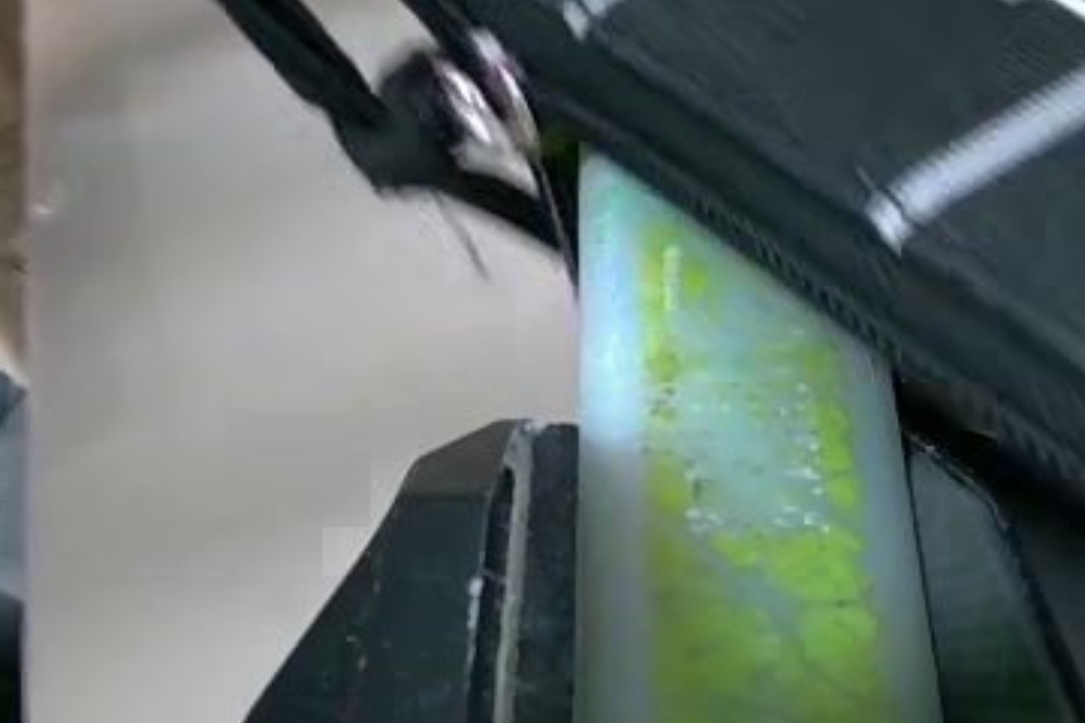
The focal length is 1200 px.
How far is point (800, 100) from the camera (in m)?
0.087
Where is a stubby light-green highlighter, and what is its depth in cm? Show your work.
Location: (739, 640)
Opposite edges: (580, 607), (923, 607)
Apparent size = 923 − 580 = 343 px
True size ≈ 2.2 cm
Depth = focal length × true size ÷ apparent size = 1200 × 2.2 ÷ 343 = 7.7 cm
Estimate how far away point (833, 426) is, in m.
0.081
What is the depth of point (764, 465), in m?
0.080
